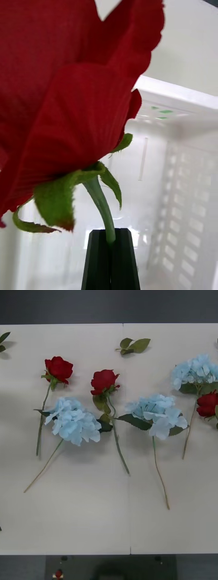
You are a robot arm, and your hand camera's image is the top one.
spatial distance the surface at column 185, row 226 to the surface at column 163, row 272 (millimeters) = 108
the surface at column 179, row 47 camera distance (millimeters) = 302
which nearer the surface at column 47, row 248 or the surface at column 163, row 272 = surface at column 47, row 248
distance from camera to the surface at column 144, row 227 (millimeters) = 311
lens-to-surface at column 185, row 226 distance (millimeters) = 294
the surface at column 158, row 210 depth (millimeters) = 314
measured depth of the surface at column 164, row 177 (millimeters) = 305
